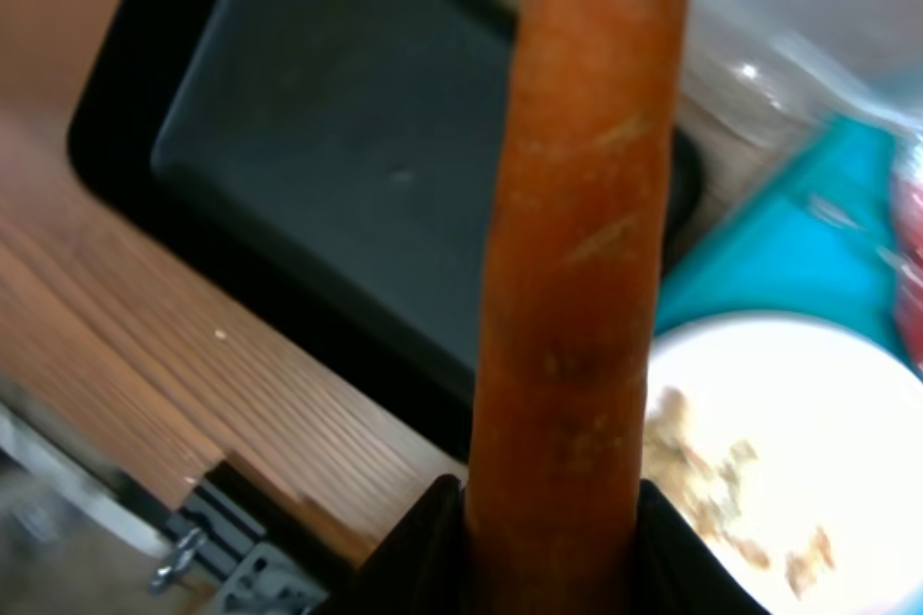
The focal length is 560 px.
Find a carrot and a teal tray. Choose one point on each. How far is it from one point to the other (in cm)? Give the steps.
Carrot: pixel (583, 173), depth ≈ 7.2 cm
Teal tray: pixel (788, 263), depth ≈ 26.6 cm
Gap across the image ≈ 11.2 cm
Depth gap = 26.6 − 7.2 = 19.4 cm
Straight-line distance = √(gap across the image² + depth gap²) = √(11.2² + 19.4²) = 22.4 cm
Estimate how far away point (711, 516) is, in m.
0.29
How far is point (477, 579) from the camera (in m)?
0.08
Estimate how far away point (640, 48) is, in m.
0.07
